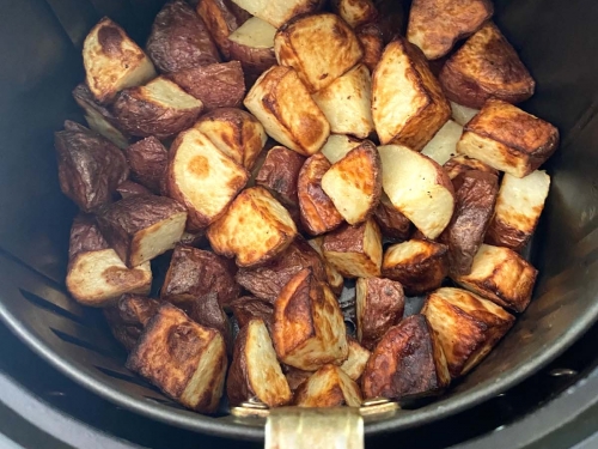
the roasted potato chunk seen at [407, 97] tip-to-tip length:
4.0 cm
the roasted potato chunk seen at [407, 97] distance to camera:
29.6 cm
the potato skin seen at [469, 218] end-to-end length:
3.6 cm
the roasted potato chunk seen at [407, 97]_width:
2.4 cm
